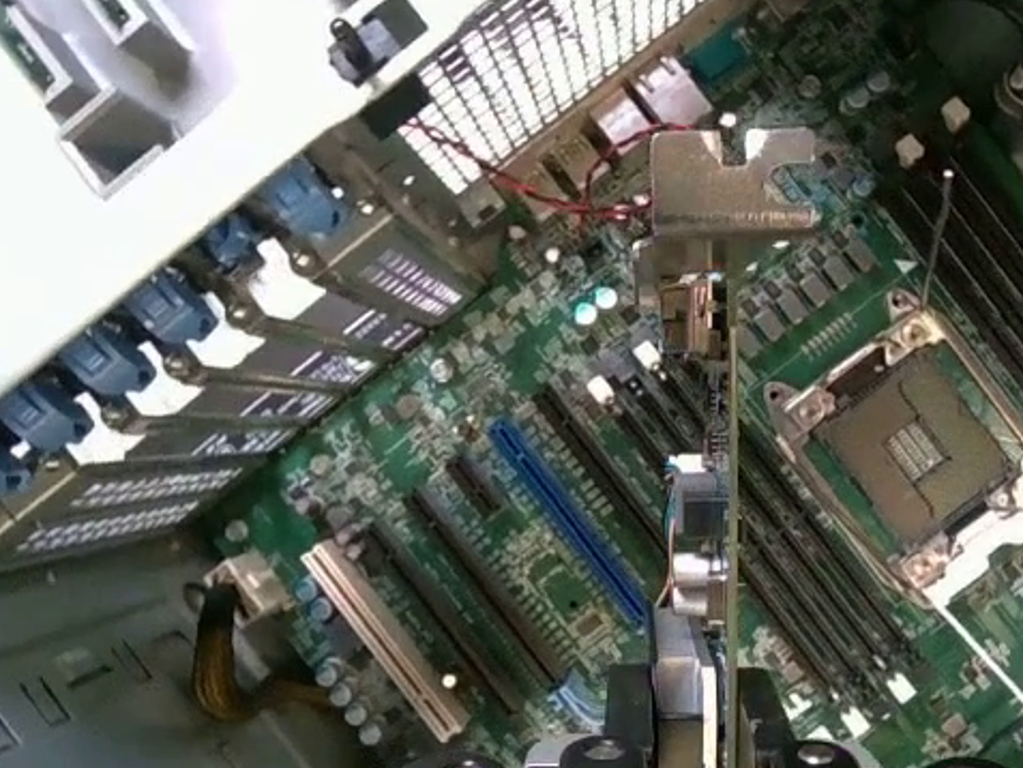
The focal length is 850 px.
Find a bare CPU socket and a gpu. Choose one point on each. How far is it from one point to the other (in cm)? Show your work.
Bare CPU socket: pixel (916, 440), depth ~ 30.8 cm
Gpu: pixel (702, 537), depth ~ 14.9 cm
Gap across the image ~ 9.5 cm
Depth gap = 30.8 - 14.9 = 15.9 cm
Straight-line distance = sqrt(gap across the image**2 + depth gap**2) = sqrt(9.5**2 + 15.9**2) = 18.5 cm
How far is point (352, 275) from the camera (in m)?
0.218
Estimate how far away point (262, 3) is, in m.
0.328
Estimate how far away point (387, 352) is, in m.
0.303
